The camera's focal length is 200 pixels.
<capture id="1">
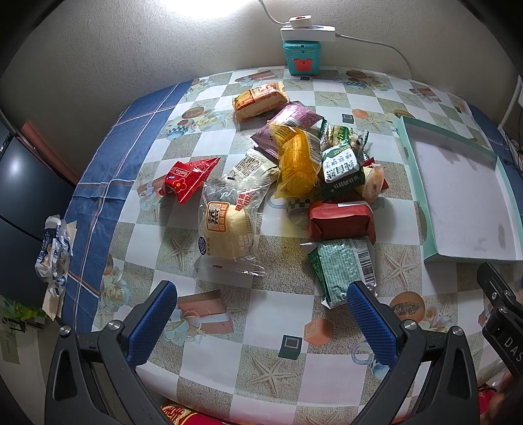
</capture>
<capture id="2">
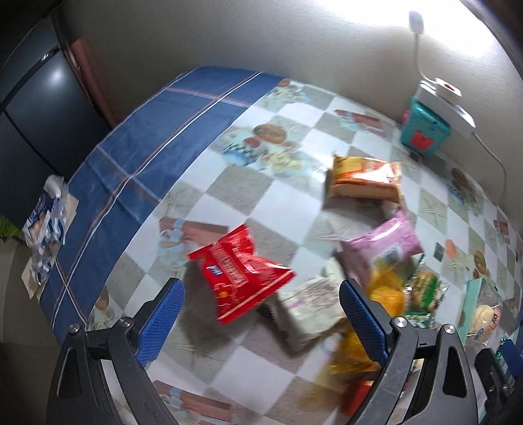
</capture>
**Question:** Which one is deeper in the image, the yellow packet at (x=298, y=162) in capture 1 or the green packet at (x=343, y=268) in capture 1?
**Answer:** the yellow packet

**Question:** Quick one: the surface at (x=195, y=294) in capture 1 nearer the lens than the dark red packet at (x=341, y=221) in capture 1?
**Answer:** no

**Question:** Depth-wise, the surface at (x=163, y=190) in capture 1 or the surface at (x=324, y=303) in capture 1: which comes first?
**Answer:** the surface at (x=324, y=303) in capture 1

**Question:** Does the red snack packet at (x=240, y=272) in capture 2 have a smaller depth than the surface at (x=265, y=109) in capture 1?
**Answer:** yes

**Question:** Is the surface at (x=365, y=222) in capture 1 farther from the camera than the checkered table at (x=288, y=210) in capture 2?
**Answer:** no

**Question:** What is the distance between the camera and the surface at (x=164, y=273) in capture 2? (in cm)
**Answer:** about 20.5 cm

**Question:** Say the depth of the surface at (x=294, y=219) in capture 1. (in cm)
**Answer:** about 22.9 cm

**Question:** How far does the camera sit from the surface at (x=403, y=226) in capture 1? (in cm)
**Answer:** about 19.9 cm

